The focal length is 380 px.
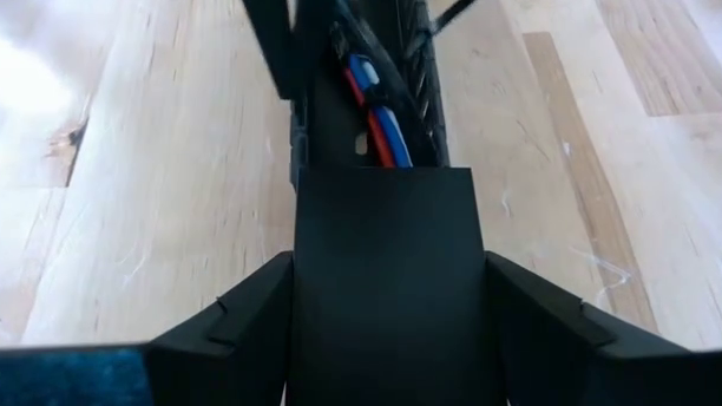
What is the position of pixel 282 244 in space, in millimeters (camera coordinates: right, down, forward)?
(-32, 17, 158)

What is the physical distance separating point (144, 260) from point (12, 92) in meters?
0.127

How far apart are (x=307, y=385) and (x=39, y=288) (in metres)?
0.136

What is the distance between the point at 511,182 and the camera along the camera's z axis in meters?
0.164

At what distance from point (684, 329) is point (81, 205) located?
0.818ft

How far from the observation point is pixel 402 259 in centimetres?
9.9

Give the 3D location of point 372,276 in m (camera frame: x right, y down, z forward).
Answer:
(0.003, 0.018, 0.097)

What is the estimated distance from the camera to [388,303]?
0.306 ft

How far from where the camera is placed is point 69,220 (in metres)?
0.165

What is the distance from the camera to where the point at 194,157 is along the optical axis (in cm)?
17.5

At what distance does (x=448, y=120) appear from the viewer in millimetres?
177

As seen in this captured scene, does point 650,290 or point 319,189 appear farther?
point 650,290

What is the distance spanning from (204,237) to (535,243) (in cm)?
13.5

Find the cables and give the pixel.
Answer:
(378, 111)

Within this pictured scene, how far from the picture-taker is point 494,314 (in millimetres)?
91

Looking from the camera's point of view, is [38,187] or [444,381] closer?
[444,381]

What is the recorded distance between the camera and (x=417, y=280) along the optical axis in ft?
0.316

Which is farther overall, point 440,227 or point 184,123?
point 184,123
